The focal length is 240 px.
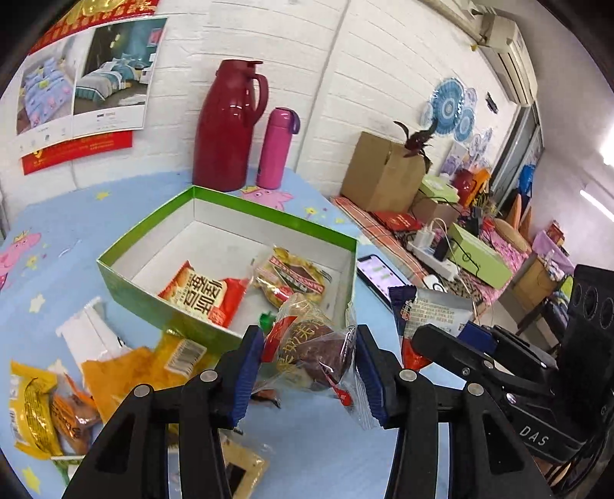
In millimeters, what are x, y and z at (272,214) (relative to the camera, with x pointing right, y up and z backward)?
(-53, 83, -345)

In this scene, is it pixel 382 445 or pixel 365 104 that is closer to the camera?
pixel 382 445

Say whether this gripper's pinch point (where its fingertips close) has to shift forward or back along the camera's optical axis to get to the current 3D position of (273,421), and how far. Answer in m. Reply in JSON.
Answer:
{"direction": "forward", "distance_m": 0.065}

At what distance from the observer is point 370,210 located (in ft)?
2.520

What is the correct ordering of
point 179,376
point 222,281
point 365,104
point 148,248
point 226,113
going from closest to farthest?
point 179,376 → point 222,281 → point 148,248 → point 226,113 → point 365,104

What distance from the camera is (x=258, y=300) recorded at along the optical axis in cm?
29.6

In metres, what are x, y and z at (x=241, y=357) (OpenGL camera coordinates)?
(-0.027, -0.035, -0.088)

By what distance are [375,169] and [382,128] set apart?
7.93 inches

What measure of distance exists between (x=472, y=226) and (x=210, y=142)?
100.3 centimetres

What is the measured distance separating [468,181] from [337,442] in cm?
152.0

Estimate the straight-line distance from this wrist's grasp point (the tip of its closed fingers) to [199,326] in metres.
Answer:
0.113

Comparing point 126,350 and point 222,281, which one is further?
point 222,281

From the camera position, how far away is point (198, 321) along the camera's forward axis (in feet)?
0.600

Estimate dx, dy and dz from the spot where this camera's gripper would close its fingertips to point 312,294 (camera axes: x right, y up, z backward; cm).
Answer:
(0.7, 0.4, -16.2)

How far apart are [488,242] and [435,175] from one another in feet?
1.590

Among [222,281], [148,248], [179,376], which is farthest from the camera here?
[148,248]

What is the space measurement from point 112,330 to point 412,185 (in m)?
0.932

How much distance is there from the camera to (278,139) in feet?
1.515

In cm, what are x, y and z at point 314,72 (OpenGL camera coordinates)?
(1.7, 53.9, -47.7)

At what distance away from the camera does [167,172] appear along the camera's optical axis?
1.630 ft

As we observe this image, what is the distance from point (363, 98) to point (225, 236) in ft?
2.062

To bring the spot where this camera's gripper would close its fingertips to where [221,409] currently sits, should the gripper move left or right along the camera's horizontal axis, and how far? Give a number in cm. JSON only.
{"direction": "left", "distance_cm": 2.8}

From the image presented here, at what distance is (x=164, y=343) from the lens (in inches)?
7.05

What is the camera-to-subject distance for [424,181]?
850mm

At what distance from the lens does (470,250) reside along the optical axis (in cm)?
65.2

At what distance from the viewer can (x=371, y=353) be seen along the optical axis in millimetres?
91

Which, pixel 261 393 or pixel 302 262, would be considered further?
pixel 302 262
